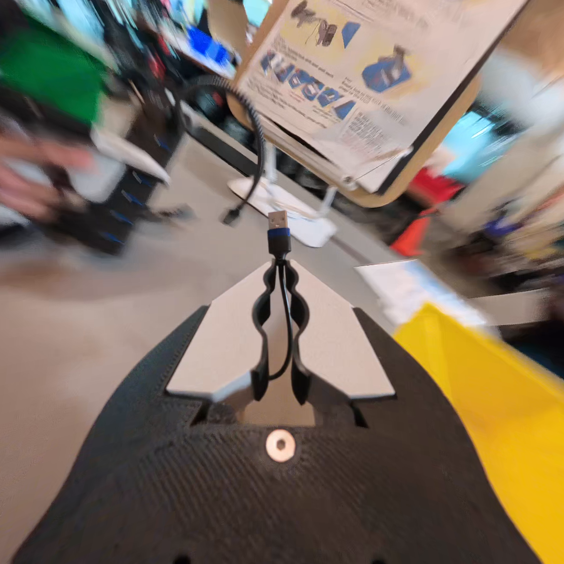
Q: What's the range from the camera to the point at <426, 345>?
[A] 3.6cm
[B] 6.7cm
[C] 12.2cm
[D] 22.4cm
A: [D] 22.4cm
Q: The point at <273, 423> is how far from the point at <523, 334>?
[A] 115.1cm
[B] 172.0cm
[C] 256.8cm
[D] 77.1cm
A: [C] 256.8cm
Q: Answer this for the image: the point at <523, 334> closer to the camera than the point at <273, 423>?
[A] No
[B] Yes
A: [A] No
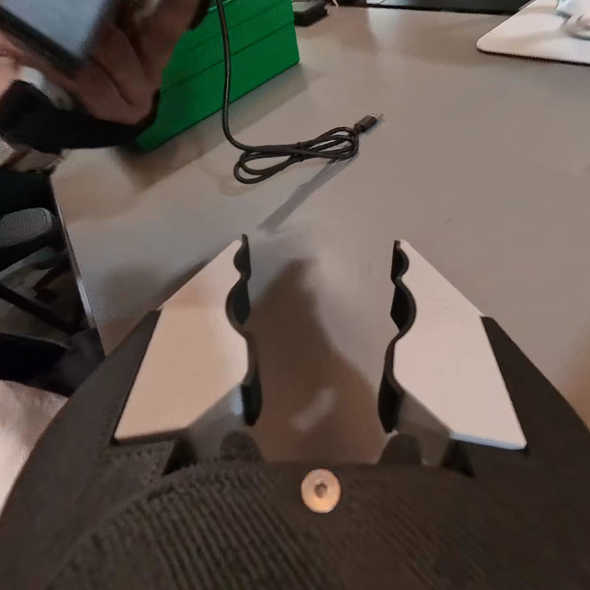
Q: What's the range from the camera to the point at <92, 59>?
[A] 31.6cm
[B] 14.5cm
[C] 151.3cm
[D] 69.2cm
A: [B] 14.5cm
Q: The point at <307, 435> is how far from the point at <69, 288>?
[A] 54.3cm
[B] 93.4cm
[C] 160.6cm
A: [C] 160.6cm
Q: Answer this for the image: the point at <307, 435> closer to the camera than the point at <377, 223>?
[A] Yes
[B] No
A: [A] Yes
